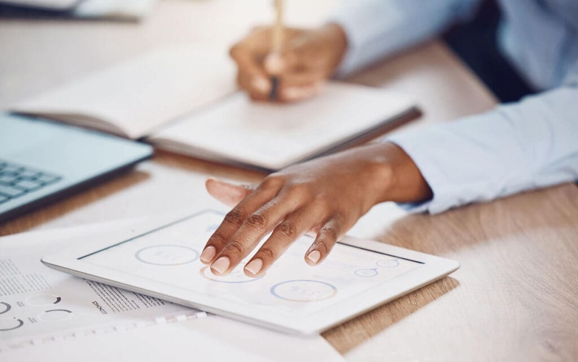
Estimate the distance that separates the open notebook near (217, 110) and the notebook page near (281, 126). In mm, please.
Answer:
77mm.
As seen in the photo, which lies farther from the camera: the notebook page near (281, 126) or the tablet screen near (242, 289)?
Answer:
The notebook page.
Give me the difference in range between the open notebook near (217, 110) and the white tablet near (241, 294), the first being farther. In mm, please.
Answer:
345mm.
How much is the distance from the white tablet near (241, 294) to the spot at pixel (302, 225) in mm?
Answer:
86mm.
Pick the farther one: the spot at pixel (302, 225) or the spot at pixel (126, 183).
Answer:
The spot at pixel (126, 183).
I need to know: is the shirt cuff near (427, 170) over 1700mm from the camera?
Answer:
No.
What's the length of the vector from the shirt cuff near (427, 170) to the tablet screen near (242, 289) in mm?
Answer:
224mm.
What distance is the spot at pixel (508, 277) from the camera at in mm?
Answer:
720mm.
